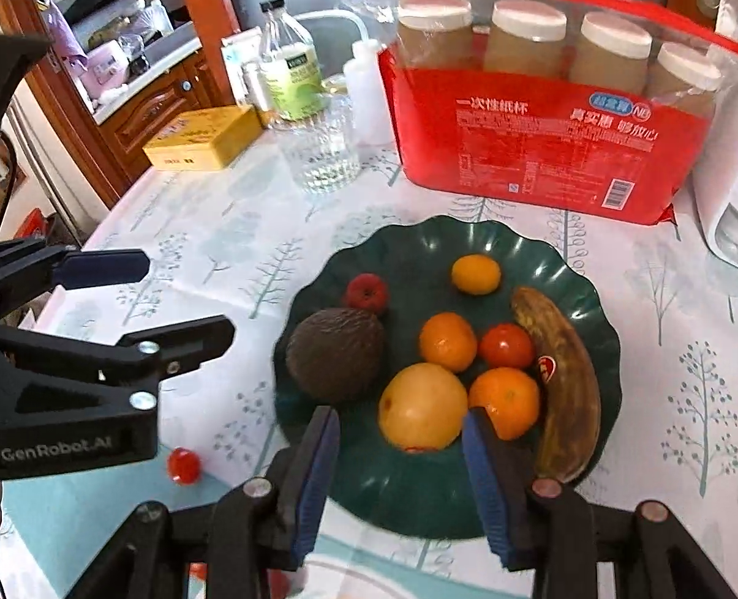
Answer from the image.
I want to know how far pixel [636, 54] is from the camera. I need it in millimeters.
170 millimeters

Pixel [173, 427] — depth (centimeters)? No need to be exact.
27 centimeters

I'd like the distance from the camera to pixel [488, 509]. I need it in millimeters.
77 millimeters

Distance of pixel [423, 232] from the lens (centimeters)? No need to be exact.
31 centimeters

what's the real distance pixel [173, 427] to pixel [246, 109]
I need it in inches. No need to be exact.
17 inches

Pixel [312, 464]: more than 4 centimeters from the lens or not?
yep

